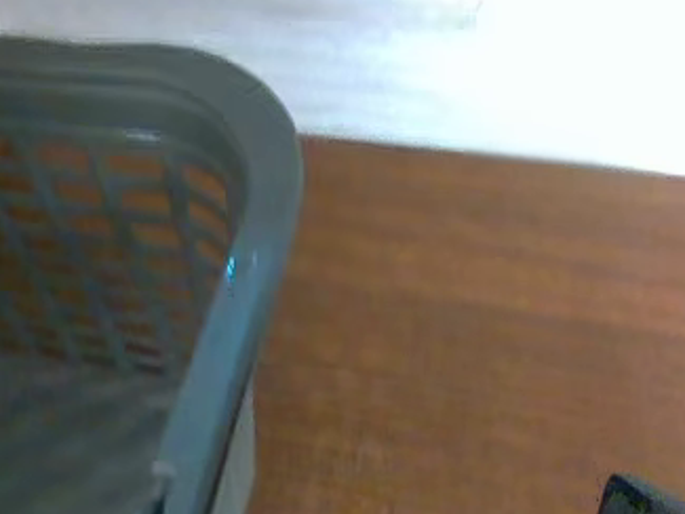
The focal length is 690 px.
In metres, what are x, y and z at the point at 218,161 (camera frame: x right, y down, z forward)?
(-0.046, -0.035, 0.251)

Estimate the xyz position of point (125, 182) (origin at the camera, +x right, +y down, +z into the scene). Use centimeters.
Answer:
(-9.3, -3.2, 28.3)

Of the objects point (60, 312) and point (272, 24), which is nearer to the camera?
point (60, 312)

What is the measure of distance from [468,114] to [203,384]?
44.9 cm

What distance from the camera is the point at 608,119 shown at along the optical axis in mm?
557

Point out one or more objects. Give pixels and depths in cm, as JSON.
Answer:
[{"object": "grey basket", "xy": [247, 169], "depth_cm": 22.1}]

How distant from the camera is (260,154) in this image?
22.4cm

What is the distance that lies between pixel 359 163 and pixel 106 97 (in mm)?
360

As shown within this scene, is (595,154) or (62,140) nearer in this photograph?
(62,140)

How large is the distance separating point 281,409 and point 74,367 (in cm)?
14.2

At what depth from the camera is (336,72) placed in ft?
1.859

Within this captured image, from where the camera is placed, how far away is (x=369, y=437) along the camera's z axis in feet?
1.498

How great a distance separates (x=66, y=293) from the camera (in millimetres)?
367

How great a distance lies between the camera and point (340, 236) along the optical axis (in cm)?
55.4

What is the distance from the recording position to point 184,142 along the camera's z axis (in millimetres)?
260

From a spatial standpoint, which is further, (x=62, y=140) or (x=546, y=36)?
(x=546, y=36)

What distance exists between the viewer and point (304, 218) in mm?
567

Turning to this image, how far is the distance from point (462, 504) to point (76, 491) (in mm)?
238
